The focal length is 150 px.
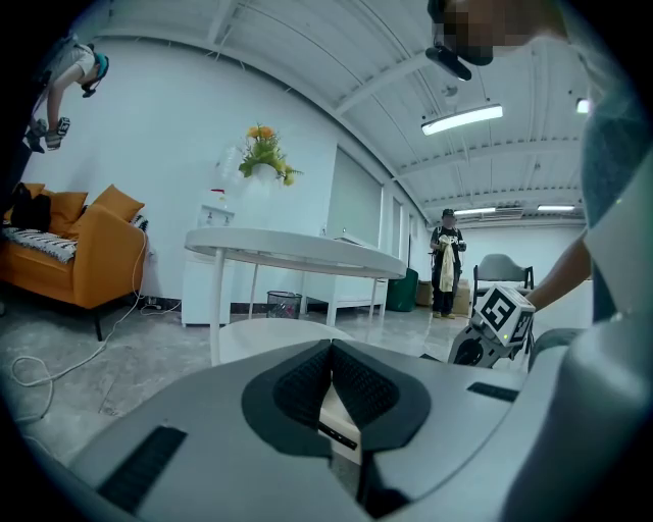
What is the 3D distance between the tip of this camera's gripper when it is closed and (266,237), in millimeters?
128

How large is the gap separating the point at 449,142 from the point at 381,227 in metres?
2.112

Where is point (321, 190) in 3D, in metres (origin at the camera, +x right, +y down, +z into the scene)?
(-0.097, -0.892, 1.784)

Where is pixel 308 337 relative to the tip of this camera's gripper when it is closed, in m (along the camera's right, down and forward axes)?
(-0.081, 0.207, 0.394)

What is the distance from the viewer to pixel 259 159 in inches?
13.77

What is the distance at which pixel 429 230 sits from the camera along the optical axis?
184.98 inches

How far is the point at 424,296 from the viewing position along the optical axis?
2815 millimetres

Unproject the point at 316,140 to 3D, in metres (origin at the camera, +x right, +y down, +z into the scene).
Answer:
(-0.172, -1.619, 1.718)

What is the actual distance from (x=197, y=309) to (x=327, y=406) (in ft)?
2.937

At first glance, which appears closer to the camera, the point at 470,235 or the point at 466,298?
the point at 466,298

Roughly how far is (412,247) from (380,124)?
3156 mm

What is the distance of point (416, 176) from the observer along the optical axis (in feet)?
10.003

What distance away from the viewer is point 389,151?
2.527 m

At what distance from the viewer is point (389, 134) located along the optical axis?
6.952 feet

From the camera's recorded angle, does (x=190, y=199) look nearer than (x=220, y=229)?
No

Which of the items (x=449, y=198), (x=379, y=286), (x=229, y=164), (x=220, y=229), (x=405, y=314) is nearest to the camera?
(x=220, y=229)

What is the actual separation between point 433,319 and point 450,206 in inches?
139.78

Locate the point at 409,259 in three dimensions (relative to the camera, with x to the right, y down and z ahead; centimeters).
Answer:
(217.9, -9.9, 396.3)

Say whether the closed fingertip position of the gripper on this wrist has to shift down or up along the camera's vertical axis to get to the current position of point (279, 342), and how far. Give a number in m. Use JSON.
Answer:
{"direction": "down", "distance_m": 0.190}

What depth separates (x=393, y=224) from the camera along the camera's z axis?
3432 millimetres

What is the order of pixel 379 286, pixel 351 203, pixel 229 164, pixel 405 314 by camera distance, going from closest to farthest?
pixel 229 164 < pixel 379 286 < pixel 405 314 < pixel 351 203

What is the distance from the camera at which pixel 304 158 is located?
5.257ft

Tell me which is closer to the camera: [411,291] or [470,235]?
[411,291]

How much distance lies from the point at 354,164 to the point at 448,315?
2889 millimetres

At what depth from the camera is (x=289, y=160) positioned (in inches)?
57.93

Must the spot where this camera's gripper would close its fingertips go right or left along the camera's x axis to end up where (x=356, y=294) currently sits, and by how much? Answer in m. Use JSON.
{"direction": "right", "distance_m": 0.251}

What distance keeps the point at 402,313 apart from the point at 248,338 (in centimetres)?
218.2
